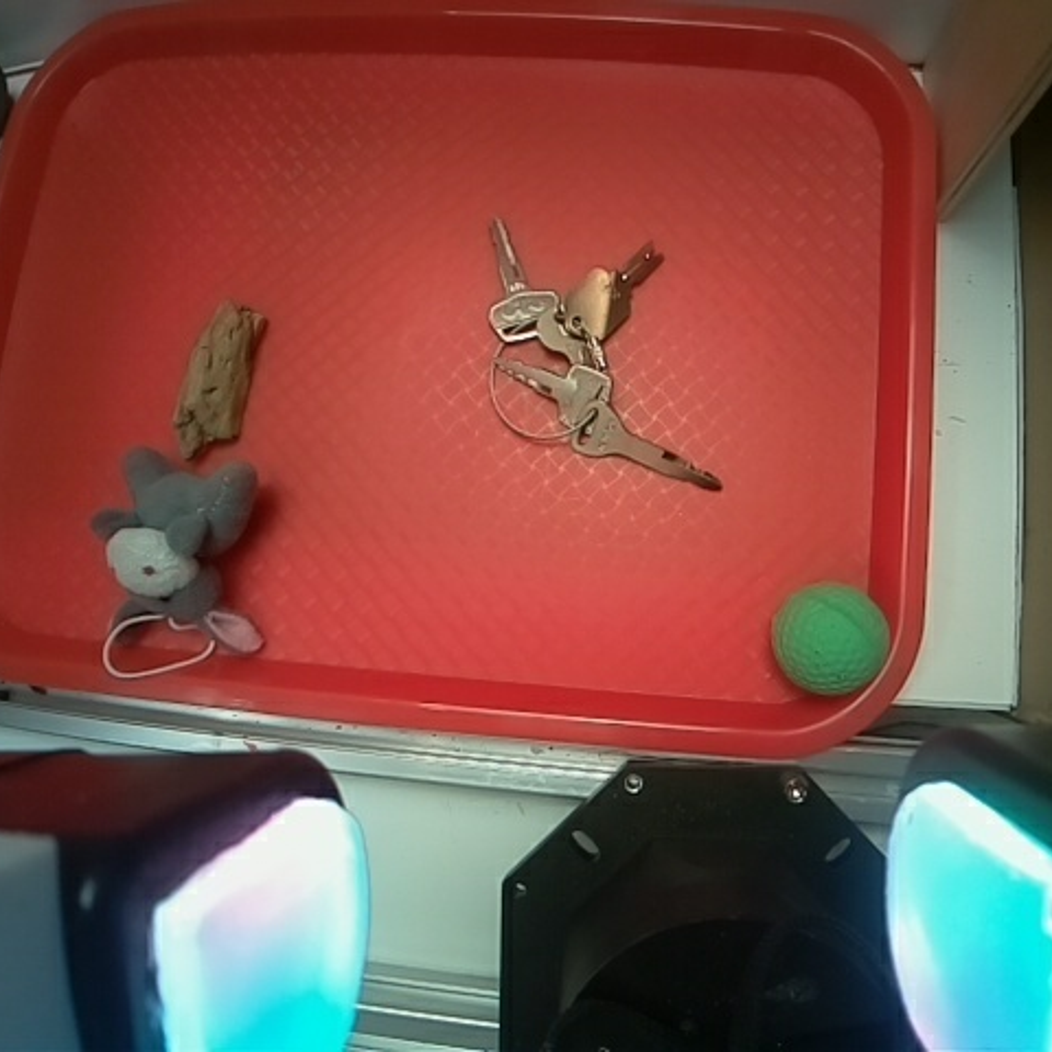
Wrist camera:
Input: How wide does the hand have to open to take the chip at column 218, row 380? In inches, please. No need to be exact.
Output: 1 inch
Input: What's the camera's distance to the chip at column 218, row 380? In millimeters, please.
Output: 293 millimeters
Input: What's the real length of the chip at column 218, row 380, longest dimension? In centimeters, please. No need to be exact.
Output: 7 centimeters
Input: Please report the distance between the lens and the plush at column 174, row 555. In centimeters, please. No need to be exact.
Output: 26 centimeters
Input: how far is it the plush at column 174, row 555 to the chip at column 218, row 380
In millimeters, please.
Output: 78 millimeters
